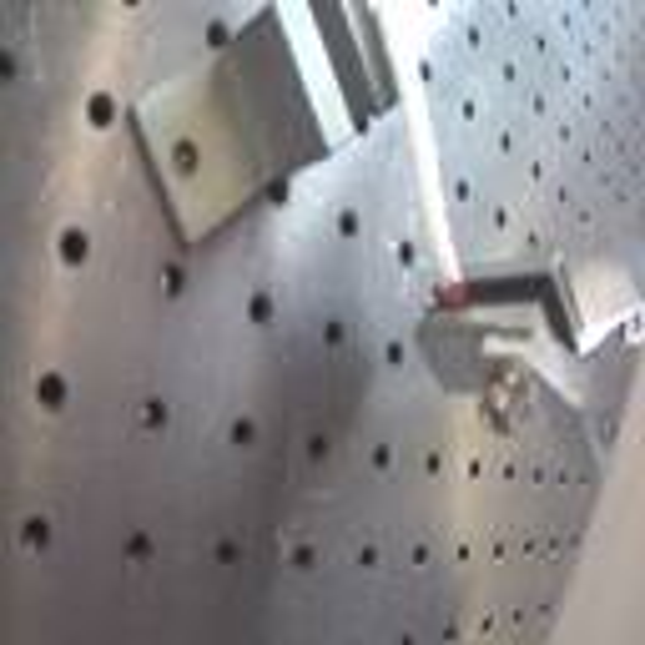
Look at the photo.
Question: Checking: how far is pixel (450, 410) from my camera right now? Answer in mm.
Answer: Roughly 180 mm.

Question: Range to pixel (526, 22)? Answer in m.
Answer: Roughly 0.212 m.

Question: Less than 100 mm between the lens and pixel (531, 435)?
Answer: No.

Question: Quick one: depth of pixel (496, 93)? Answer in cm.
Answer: Roughly 19.6 cm.

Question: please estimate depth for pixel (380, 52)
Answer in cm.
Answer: Roughly 12.2 cm.

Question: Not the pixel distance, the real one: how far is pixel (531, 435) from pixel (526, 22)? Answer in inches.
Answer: Roughly 5.4 in.

